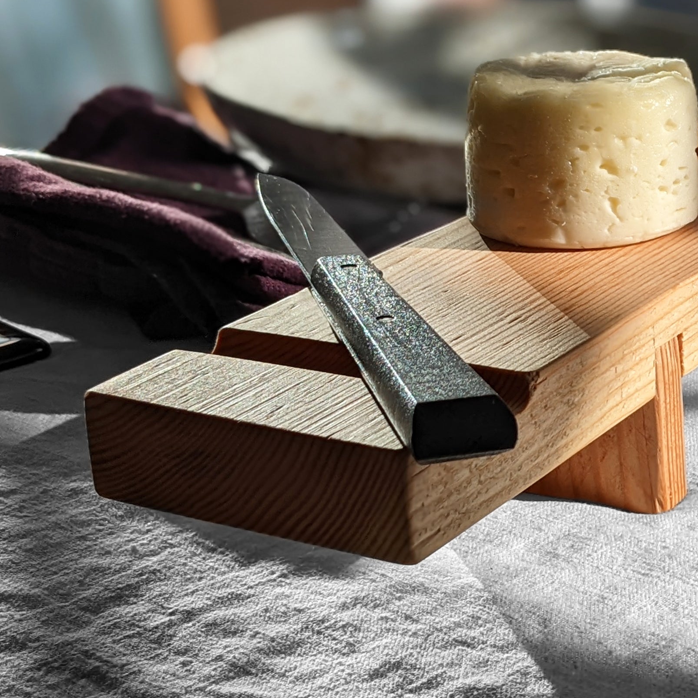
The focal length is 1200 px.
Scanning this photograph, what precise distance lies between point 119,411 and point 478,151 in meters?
0.20

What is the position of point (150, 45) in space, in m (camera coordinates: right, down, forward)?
(-0.43, -0.65, 2.58)

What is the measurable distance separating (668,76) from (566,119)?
0.16ft

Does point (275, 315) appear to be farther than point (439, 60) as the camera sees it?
No

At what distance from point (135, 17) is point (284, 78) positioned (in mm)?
1618

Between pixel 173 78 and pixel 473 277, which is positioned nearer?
pixel 473 277

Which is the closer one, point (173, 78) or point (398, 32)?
point (398, 32)

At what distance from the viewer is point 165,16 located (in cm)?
259

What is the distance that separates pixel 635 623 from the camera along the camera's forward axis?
0.44 meters

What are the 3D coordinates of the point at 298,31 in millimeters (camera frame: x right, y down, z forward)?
(-46, -286, 1077)

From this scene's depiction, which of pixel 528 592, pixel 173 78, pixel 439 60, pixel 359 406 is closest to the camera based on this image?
pixel 359 406

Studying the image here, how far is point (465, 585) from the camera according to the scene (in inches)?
18.2

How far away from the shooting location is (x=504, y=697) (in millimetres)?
400

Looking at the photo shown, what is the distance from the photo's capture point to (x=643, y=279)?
472 millimetres

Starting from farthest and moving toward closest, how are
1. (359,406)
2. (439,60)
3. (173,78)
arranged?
(173,78) > (439,60) > (359,406)

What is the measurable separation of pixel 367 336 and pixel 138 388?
0.08 m

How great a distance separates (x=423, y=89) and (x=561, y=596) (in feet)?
2.13

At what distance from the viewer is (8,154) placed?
71cm

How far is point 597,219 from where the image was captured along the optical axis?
496 mm

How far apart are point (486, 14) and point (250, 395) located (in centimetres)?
80

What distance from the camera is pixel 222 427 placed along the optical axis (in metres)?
0.39

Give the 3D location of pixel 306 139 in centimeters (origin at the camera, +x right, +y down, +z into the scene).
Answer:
(-3, -14, 79)

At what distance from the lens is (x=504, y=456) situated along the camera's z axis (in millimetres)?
384
